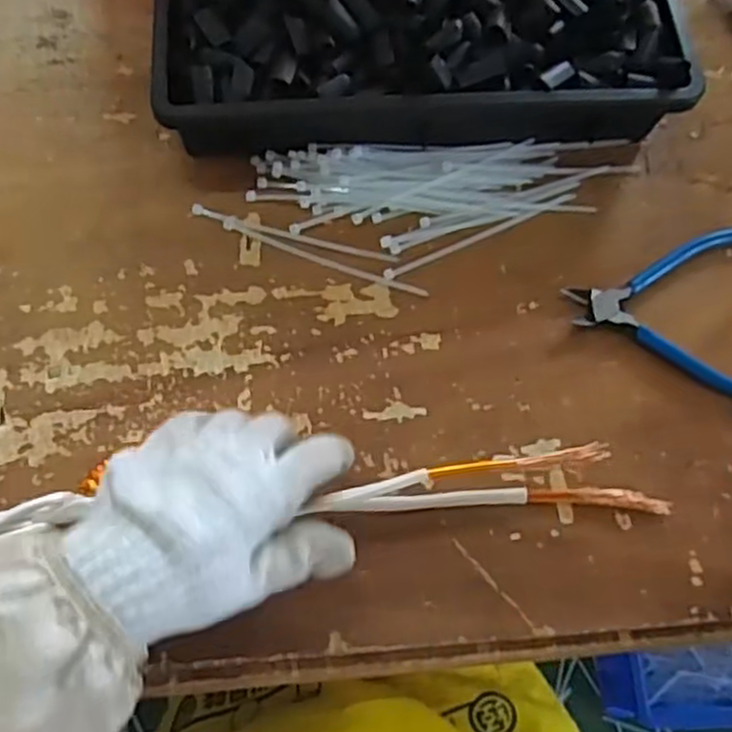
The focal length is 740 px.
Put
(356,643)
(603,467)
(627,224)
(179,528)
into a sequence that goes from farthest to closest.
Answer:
(627,224)
(603,467)
(356,643)
(179,528)

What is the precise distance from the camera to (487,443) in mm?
472

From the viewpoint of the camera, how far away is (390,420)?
0.472m

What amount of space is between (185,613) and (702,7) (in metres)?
0.604

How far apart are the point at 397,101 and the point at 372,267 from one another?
0.369ft

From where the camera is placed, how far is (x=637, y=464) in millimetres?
475

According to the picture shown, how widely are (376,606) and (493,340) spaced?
18.6 centimetres

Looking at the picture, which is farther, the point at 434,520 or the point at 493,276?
the point at 493,276

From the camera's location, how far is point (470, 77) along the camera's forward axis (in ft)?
1.599

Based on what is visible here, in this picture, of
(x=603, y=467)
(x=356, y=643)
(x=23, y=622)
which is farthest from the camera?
(x=603, y=467)

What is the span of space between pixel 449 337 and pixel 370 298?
5.9 centimetres

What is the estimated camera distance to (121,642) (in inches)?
11.98

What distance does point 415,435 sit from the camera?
0.471 meters

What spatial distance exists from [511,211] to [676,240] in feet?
0.393

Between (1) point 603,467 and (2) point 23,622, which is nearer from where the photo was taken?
(2) point 23,622

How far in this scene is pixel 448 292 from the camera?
505 millimetres

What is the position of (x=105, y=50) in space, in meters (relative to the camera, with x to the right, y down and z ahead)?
(-0.202, -0.244, 0.557)

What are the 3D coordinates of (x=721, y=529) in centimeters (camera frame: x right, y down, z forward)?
(21.3, 9.8, 46.3)

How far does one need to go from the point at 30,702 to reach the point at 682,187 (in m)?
0.518

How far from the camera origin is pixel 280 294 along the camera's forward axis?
1.627ft

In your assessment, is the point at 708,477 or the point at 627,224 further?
the point at 627,224

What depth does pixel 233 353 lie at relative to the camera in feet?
1.575

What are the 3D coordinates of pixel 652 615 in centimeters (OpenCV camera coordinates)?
(16.4, 14.3, 44.2)
